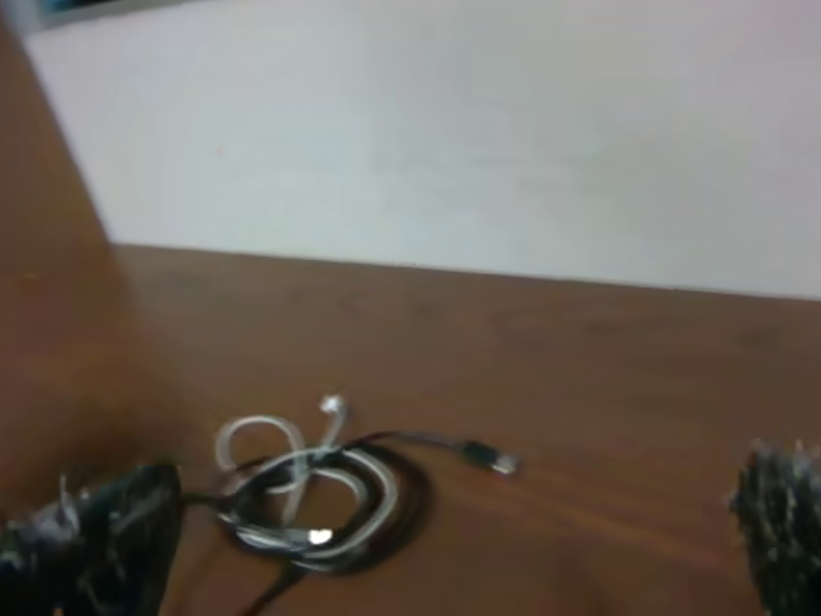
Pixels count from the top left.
Question: Looking at the image, does the small plug at pixel (483,456) sit to the right of the end effector?
Answer: yes

Question: Tell me whether the jaws would still fall short of the small plug at pixel (483,456) once pushed 40 cm along their axis.
Answer: no

